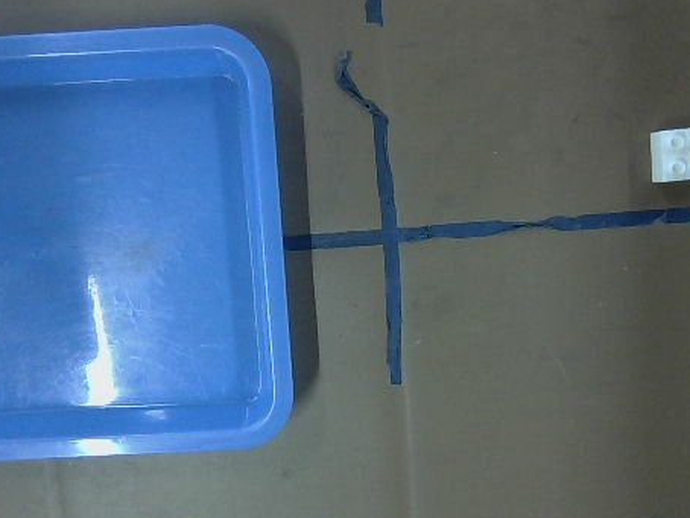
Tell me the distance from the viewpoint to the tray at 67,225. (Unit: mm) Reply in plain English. The z-distance from the camera to the tray at 67,225 is 473 mm.
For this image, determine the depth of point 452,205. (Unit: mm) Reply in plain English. Point 452,205 has a depth from the camera of 457 mm.
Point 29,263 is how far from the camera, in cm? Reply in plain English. Point 29,263 lies at roughly 47.8 cm from the camera.
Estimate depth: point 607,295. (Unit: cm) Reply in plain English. In camera coordinates, point 607,295 has a depth of 45.9 cm.
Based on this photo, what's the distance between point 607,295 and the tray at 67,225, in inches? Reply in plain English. The 3D distance between point 607,295 and the tray at 67,225 comes to 14.2 in.
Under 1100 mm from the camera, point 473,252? yes
